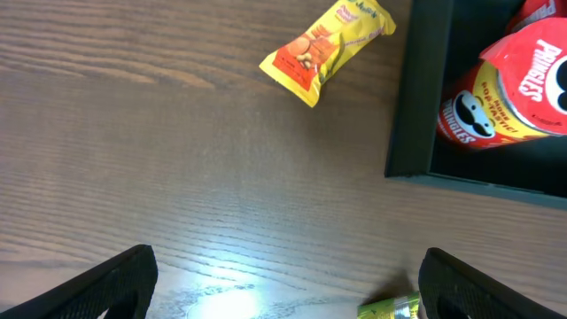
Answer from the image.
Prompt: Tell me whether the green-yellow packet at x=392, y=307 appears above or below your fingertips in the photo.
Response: below

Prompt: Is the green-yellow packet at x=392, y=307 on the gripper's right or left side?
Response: right

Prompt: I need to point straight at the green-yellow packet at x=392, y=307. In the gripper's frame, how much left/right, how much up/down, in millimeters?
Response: 88 to the right, 139 down

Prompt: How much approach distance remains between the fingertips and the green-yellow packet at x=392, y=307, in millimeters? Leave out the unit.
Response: 87

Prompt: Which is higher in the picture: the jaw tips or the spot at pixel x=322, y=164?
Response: the spot at pixel x=322, y=164

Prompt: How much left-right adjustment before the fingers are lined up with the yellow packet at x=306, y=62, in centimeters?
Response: 1.8 to the right

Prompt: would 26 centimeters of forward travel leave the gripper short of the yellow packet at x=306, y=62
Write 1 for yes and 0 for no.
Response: 0

